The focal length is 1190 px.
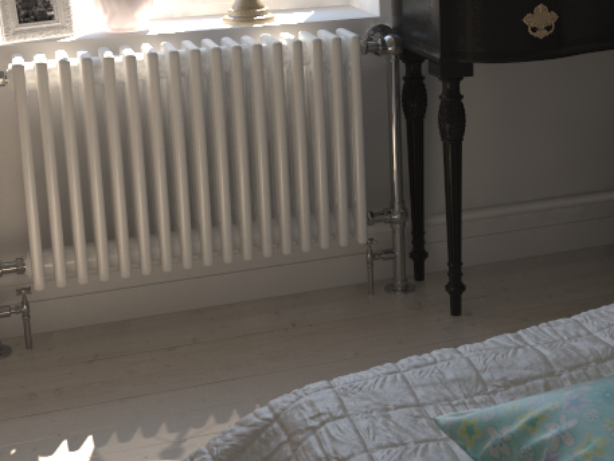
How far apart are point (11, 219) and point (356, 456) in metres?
1.79

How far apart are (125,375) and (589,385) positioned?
173 centimetres

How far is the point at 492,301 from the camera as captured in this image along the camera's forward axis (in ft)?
9.71

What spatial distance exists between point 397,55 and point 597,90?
25.5 inches

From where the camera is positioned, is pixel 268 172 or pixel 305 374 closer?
pixel 305 374

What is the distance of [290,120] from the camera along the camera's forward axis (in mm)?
2880

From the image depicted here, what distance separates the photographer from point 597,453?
1.00 m

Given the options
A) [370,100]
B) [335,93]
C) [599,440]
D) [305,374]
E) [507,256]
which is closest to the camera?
[599,440]

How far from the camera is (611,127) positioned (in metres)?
3.21

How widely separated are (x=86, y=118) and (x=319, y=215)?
600 mm

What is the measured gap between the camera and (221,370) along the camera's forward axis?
2.69 m

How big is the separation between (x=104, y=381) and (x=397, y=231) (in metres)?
0.81

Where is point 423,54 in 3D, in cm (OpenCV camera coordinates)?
(27, -41, 274)

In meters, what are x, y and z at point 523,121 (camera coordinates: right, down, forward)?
(0.58, -0.29, 3.14)

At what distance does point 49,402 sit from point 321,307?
28.2 inches

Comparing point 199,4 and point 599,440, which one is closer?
point 599,440

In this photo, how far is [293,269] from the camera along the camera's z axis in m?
3.07

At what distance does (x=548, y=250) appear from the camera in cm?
325

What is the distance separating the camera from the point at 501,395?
4.44 ft

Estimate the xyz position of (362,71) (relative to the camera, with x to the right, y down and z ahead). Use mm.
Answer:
(138, -400, 2980)

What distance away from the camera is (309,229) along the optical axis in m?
2.89

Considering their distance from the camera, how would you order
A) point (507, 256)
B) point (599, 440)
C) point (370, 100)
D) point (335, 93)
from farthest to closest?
1. point (507, 256)
2. point (370, 100)
3. point (335, 93)
4. point (599, 440)

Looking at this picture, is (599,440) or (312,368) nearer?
(599,440)
